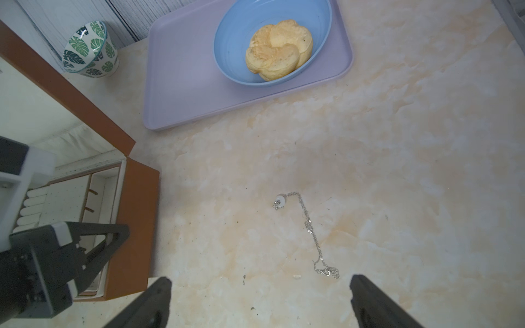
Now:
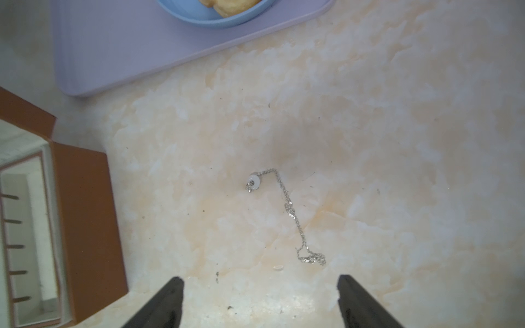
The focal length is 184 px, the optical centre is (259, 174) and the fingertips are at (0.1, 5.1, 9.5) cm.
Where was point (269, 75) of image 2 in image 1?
[296, 120]
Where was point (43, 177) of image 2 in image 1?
[117, 182]
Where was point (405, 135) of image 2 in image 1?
[409, 172]
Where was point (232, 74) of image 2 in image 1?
[268, 119]
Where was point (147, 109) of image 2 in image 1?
[202, 141]
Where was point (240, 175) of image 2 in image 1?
[269, 195]
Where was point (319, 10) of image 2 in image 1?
[338, 76]
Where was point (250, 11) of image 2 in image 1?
[285, 77]
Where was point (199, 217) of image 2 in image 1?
[233, 227]
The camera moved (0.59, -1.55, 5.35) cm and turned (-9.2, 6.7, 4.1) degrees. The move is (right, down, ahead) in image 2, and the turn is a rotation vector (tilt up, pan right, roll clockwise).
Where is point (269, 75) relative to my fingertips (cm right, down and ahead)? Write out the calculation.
In image 1: (296, 120)
Lens distortion: small, but non-square pixels can throw off triangulation
Depth ≈ 21.6 cm
Right of the camera ≈ 1.1 cm
Down from the camera ≈ -10.9 cm
Offset = (right, down, depth) - fingertips = (1.1, -10.9, 21.6) - (0.1, 5.1, 9.5) = (1.0, -16.0, 12.1) cm
Between the fingers? no
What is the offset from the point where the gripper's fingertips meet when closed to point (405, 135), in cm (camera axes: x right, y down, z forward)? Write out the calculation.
In image 1: (409, 172)
Lens distortion: small
With the camera's turn undone = (409, 172) rotated by (9.2, -6.7, -4.1) degrees = (377, 134)
Parallax in x = 377 - 405 = -28 px
Pixels from centre = 377 - 259 = 118 px
Depth = (focal length * move right - pixels from centre * move ahead) / parallax = (184 * 0.59 - 118 * 5.35) / (-28) = (108.56 - 631.3) / (-28) = -522.74 / (-28) = 18.7 cm
Right of the camera = (x - centre x) * depth / focal length = (405 - 259) * 18.7 / 184 = 14.8 cm
Down from the camera = (y - centre y) * depth / focal length = (135 - 174) * 18.7 / 184 = -4.0 cm
Offset = (right, down, depth) - fingertips = (14.8, -4.0, 18.7) - (0.1, 5.1, 9.5) = (14.7, -9.1, 9.2) cm
Between the fingers? no
